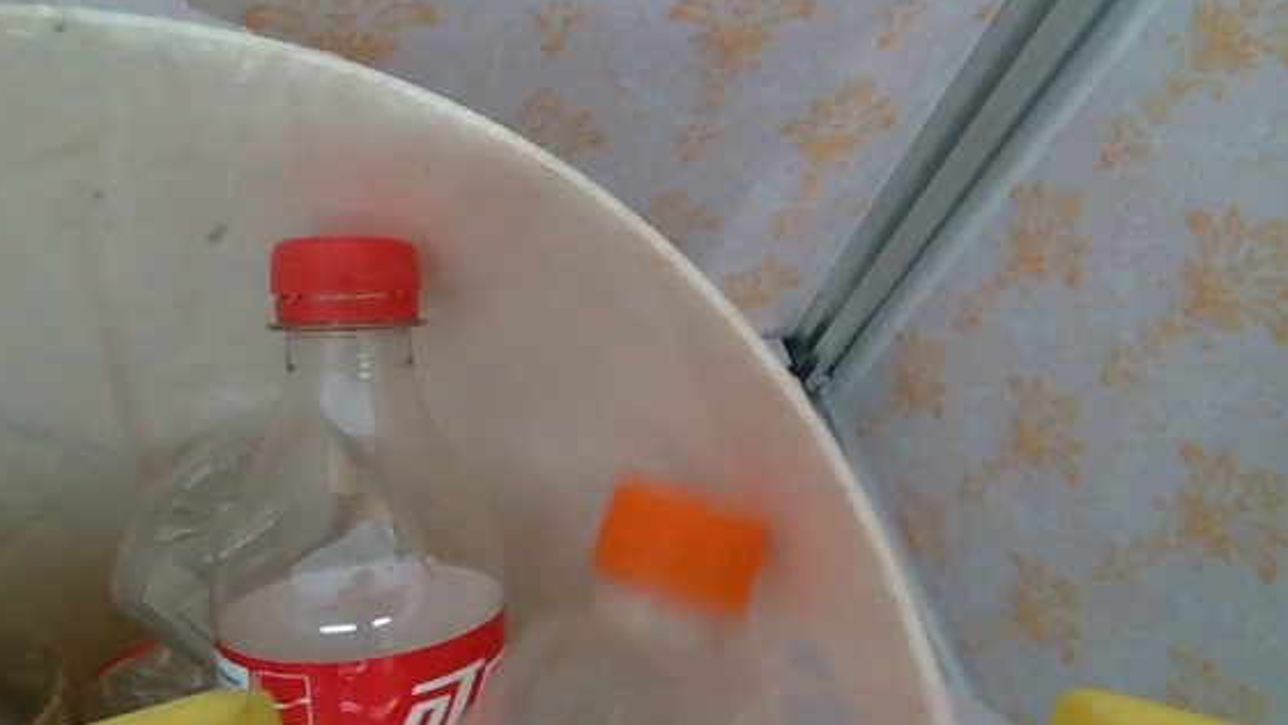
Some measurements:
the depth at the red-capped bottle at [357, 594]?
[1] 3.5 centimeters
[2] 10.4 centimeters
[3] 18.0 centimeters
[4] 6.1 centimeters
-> 3
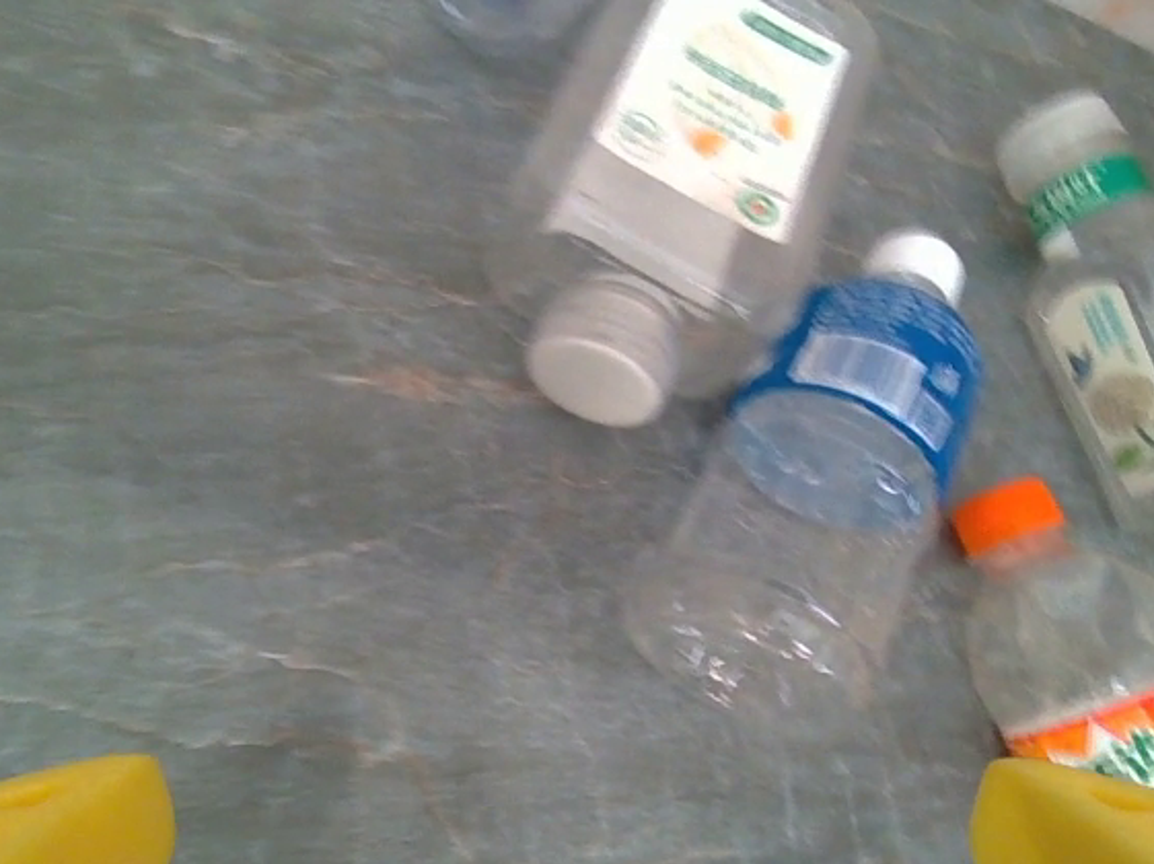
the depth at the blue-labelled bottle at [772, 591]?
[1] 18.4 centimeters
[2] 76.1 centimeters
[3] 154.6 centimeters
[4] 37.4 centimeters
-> 1
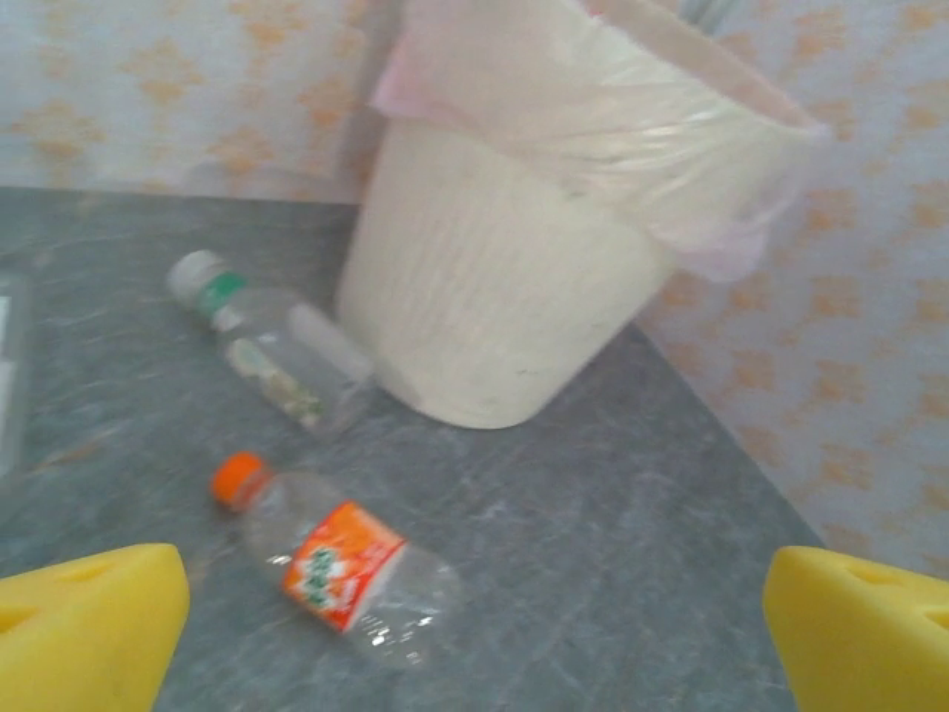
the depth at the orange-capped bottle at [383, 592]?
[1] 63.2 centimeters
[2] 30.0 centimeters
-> 2
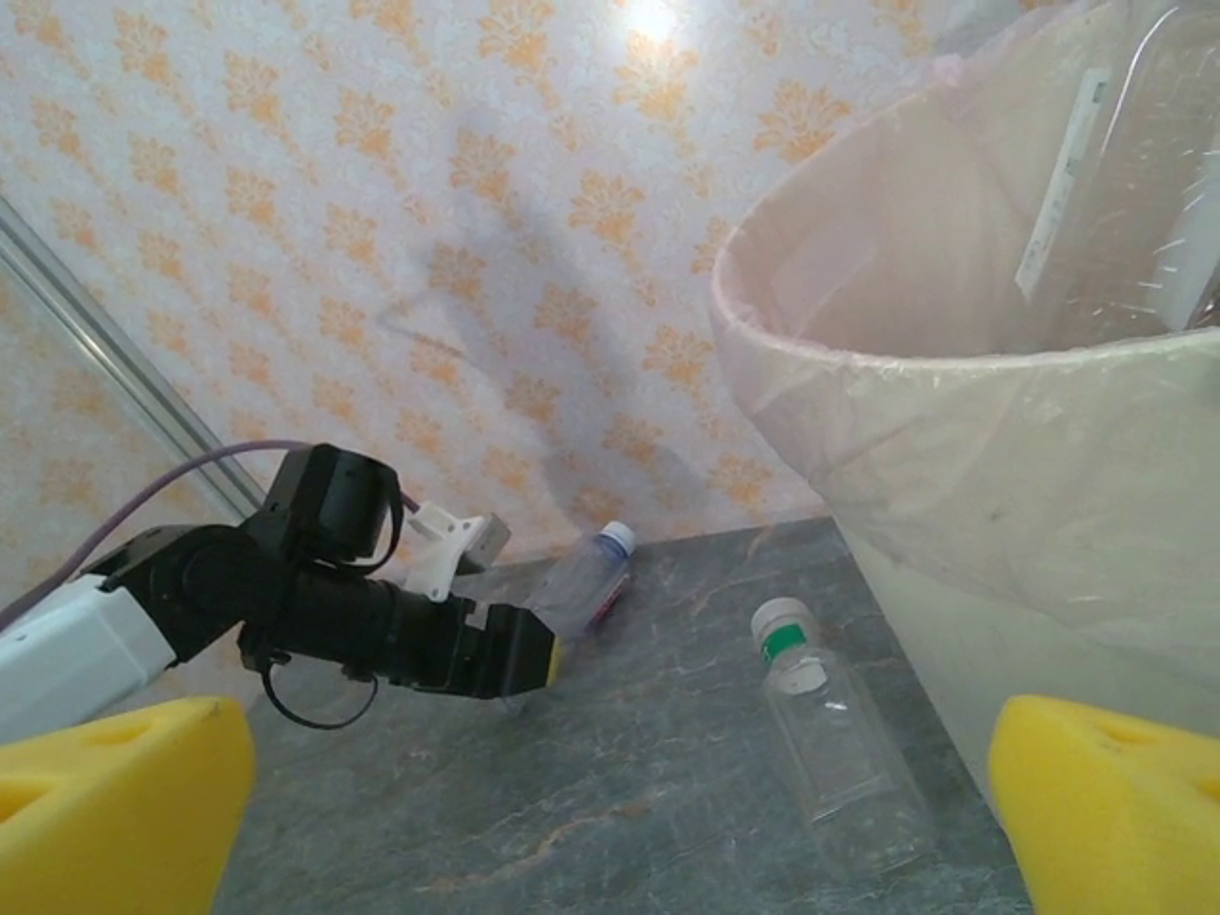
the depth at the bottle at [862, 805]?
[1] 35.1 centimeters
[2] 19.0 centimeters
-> 1
